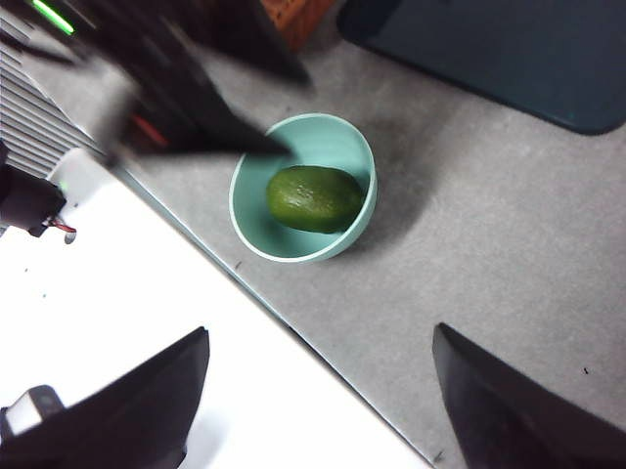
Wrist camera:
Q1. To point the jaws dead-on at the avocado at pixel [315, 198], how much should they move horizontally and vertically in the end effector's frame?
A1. It's 0.4 cm left and 2.3 cm down in the gripper's frame.

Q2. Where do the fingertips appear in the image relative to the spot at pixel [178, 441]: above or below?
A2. In the image, the fingertips are above the spot at pixel [178, 441].

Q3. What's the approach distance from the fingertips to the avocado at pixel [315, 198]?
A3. The avocado at pixel [315, 198] is 21.3 cm ahead.

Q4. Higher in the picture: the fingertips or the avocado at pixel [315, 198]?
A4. In the picture, the avocado at pixel [315, 198] appears higher than the fingertips.

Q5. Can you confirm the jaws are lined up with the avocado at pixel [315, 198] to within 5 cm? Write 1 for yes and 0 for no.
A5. 1

